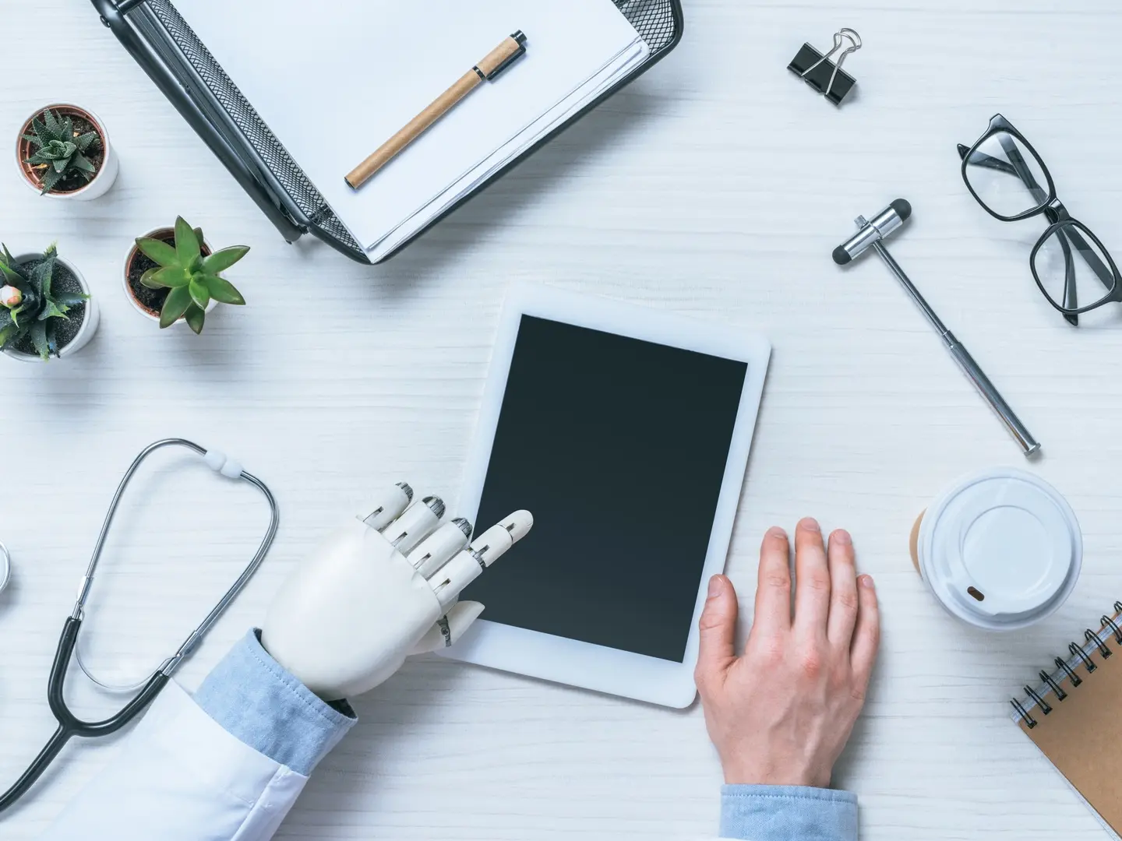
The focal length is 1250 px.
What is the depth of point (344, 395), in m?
0.779
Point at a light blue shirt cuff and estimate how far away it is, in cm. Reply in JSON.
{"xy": [272, 708], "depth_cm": 69.6}
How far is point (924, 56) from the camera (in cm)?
77.9
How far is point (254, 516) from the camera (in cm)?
77.6
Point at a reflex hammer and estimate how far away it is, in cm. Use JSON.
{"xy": [948, 338], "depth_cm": 77.3}
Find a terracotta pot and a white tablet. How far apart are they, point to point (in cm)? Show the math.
Terracotta pot: at (98, 177), depth ≈ 74.3 cm
White tablet: at (607, 489), depth ≈ 77.6 cm
Gap in the image plane ≈ 35.7 cm
Depth gap = 77.6 − 74.3 = 3.3 cm
Total distance = √(gap in the image plane² + depth gap²) = √(35.7² + 3.3²) = 35.9 cm
